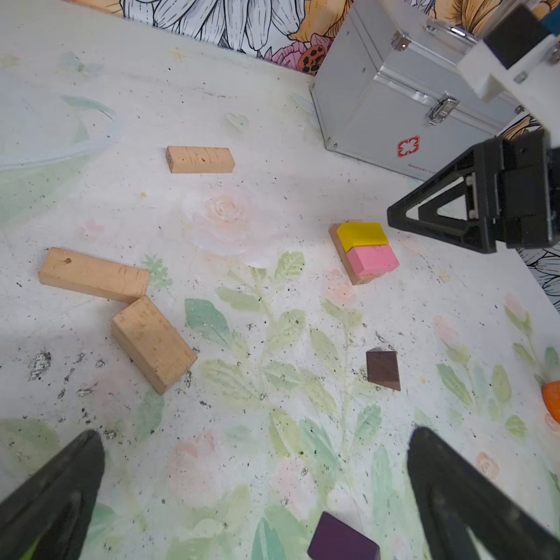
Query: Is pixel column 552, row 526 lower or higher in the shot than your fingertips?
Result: In the shot, pixel column 552, row 526 appears lower than the fingertips.
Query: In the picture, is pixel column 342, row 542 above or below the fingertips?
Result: In the picture, pixel column 342, row 542 is below the fingertips.
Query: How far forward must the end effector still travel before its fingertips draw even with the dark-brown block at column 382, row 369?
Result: 176 millimeters along the approach axis.
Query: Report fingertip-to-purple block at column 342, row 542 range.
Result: It's 190 millimeters.
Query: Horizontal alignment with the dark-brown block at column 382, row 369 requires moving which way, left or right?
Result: For the dark-brown block at column 382, row 369, it's right.
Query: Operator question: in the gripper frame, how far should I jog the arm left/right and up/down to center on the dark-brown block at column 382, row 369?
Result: Move the gripper 127 millimeters to the right and 137 millimeters down.
